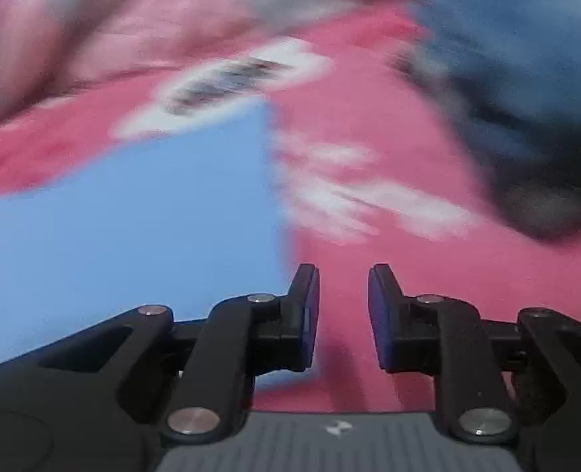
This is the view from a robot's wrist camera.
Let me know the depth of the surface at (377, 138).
29.8 centimetres
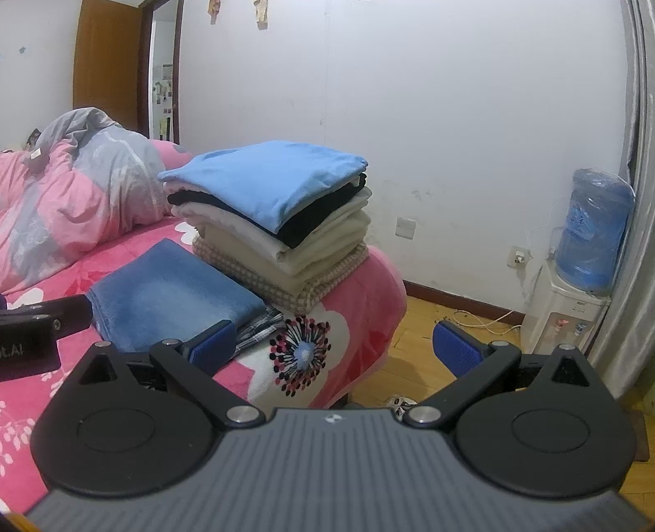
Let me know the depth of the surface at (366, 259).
64.0 centimetres
